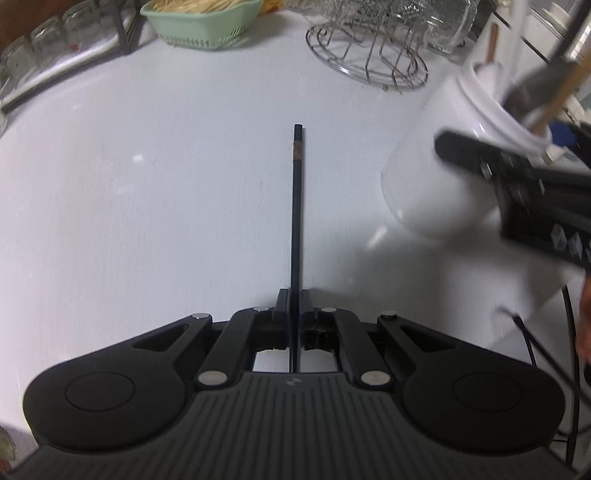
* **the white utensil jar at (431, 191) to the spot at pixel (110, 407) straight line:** 18.9 cm
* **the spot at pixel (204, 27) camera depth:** 22.4 cm
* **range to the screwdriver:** not in frame
